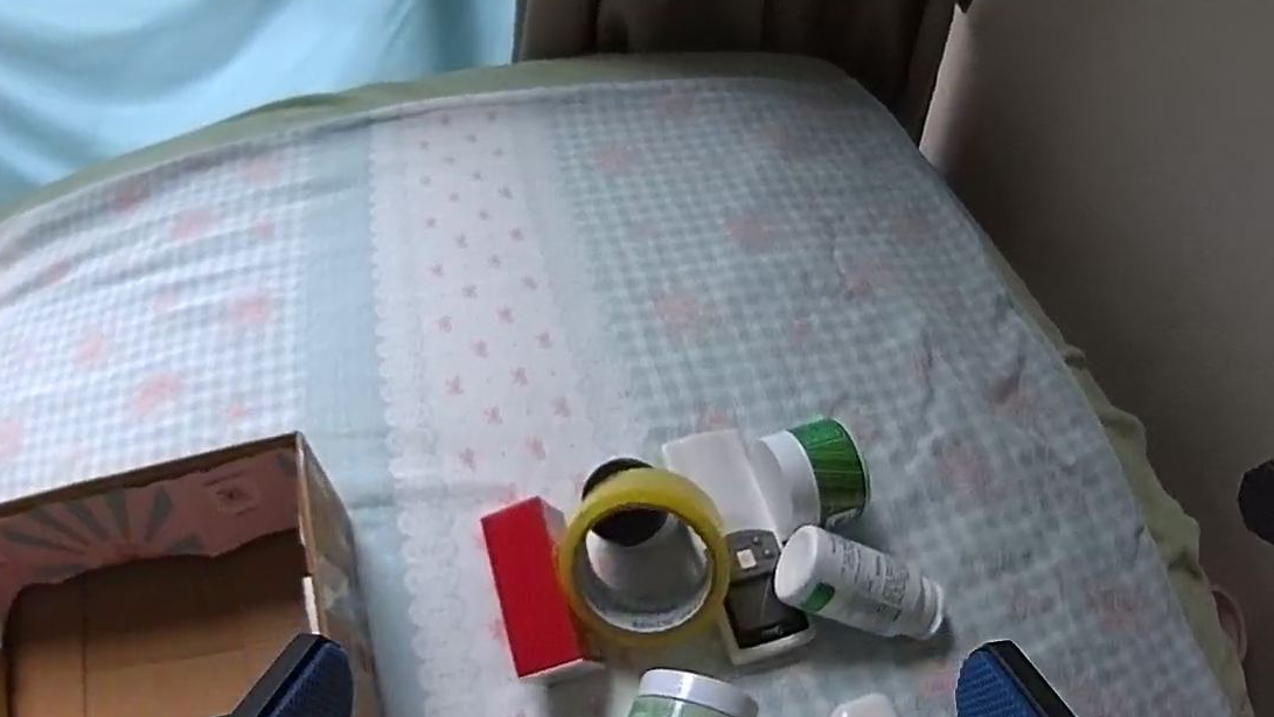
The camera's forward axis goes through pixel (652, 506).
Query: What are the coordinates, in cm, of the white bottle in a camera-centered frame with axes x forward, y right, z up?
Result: (40.6, 11.7, -8.8)
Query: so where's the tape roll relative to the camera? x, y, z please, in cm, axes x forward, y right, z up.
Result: (45.6, -0.7, -8.6)
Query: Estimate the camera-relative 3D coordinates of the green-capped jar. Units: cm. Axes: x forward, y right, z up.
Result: (43.4, 9.7, -1.8)
